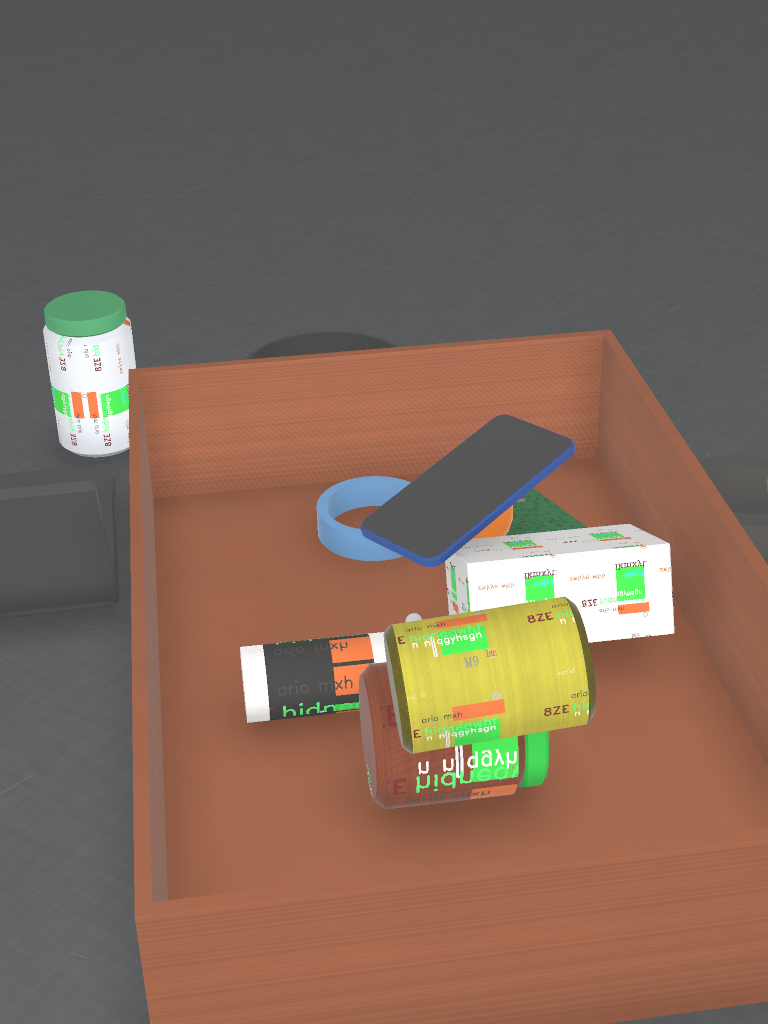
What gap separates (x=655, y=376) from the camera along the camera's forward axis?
1.47 metres

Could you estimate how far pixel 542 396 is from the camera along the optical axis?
1.29 m

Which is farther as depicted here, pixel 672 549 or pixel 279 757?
pixel 672 549

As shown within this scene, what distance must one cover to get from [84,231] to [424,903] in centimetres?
126.8

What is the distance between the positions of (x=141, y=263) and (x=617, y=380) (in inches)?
27.91

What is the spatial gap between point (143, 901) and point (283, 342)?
805 mm

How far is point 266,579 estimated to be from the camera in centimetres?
117.2

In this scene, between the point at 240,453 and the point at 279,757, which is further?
the point at 240,453

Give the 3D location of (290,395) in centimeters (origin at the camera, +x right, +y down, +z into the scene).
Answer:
(-7.7, -9.6, 125.1)

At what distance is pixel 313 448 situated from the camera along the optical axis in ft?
4.20

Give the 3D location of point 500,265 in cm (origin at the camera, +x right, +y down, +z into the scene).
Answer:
(13.1, -27.7, 171.2)

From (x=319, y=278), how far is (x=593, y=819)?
2.951 ft

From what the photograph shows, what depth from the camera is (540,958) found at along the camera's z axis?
2.540 feet

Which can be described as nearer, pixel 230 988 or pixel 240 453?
pixel 230 988

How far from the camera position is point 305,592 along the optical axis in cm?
115.6

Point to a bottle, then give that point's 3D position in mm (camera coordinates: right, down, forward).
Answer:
[307,675], at (-50, 107, 998)

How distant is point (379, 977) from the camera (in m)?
0.76

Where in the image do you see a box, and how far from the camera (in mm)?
[574, 568], 1021 mm

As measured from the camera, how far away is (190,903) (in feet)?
2.38
